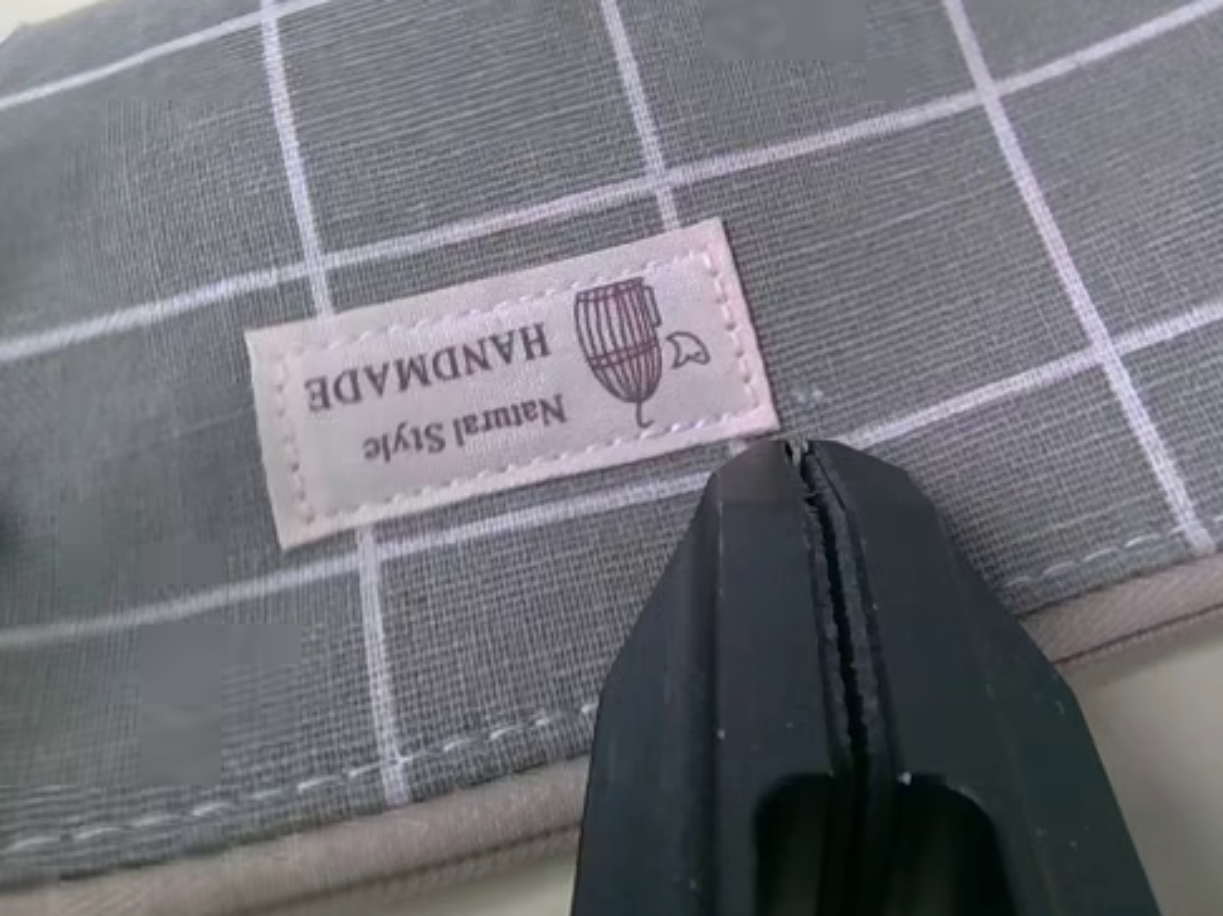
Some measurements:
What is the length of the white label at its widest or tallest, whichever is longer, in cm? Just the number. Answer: 5.3
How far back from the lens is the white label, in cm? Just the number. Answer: 10.4
